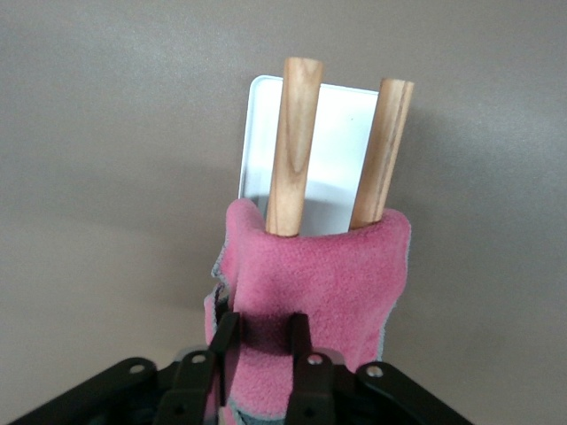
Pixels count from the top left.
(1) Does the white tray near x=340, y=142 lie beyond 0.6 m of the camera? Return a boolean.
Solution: false
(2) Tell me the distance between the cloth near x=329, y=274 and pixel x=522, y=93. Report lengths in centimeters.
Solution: 21 cm
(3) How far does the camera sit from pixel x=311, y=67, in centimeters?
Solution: 12 cm
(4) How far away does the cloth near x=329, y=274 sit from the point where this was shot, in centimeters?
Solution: 15 cm
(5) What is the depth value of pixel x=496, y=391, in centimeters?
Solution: 33 cm
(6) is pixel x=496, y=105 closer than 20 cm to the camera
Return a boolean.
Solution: false
